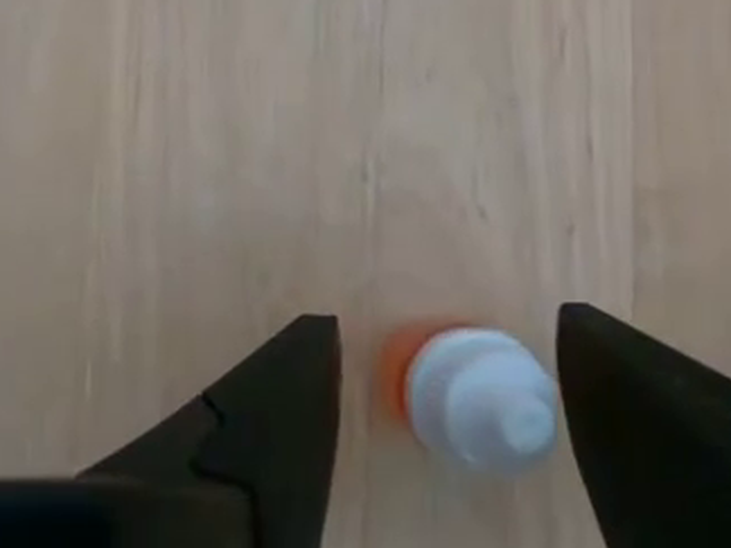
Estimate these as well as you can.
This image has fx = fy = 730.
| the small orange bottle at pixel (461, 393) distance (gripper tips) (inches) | 0.9 |
